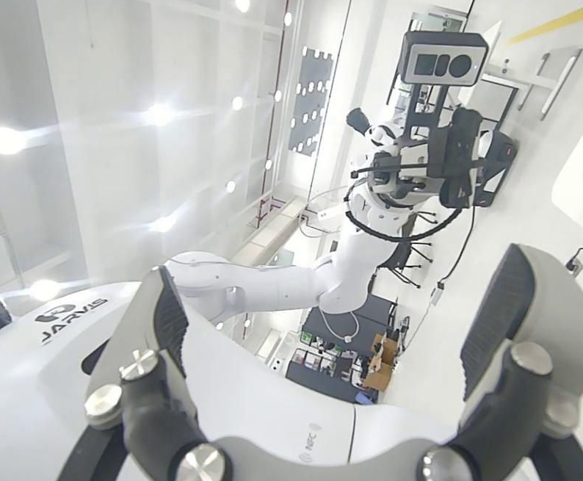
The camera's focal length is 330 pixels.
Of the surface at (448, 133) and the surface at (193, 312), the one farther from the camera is the surface at (193, 312).
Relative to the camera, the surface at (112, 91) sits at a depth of 15.8 feet.
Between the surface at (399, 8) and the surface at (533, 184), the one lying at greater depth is the surface at (399, 8).
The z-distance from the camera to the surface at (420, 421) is 1.1 feet.
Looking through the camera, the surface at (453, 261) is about 10.8 feet away.
